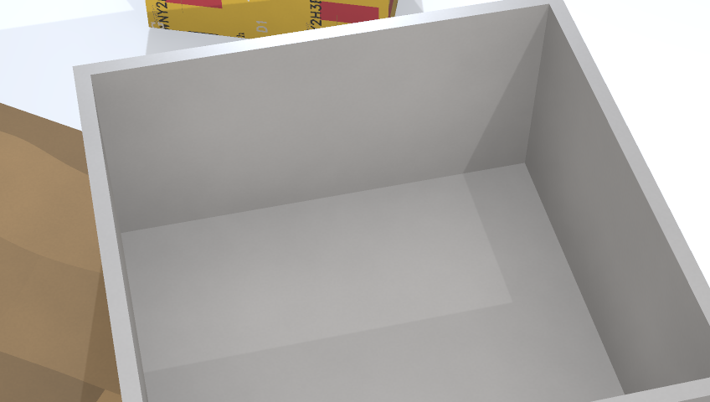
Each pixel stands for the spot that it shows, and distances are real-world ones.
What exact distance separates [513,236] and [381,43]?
0.263ft

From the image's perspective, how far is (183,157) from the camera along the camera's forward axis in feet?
1.357

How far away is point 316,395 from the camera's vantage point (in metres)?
0.394

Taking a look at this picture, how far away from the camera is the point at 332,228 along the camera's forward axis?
1.426 ft

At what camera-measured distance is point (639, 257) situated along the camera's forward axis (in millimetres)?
364

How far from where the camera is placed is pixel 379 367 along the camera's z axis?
1.313 feet

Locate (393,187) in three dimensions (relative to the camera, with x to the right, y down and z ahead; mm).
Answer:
(13, -5, 446)

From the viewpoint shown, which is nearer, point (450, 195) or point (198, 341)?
point (198, 341)

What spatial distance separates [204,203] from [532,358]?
0.374 ft

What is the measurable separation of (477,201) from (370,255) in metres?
0.042

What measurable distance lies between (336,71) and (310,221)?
0.189 ft

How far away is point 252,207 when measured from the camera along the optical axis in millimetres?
438

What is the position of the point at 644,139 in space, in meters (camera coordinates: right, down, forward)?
(0.099, -0.021, 0.466)

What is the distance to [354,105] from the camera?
0.414m

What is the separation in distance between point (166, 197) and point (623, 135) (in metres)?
0.145

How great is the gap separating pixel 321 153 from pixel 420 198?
1.53 inches

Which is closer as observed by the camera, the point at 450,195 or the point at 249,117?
the point at 249,117

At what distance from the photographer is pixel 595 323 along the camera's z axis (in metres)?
0.410

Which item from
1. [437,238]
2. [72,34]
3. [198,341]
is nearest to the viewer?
[198,341]

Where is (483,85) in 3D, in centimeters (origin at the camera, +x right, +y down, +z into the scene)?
(4.0, -3.6, 42.1)

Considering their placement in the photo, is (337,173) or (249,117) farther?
(337,173)

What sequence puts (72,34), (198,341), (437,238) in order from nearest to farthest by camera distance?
(198,341)
(437,238)
(72,34)

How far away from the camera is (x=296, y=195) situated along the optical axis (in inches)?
17.29
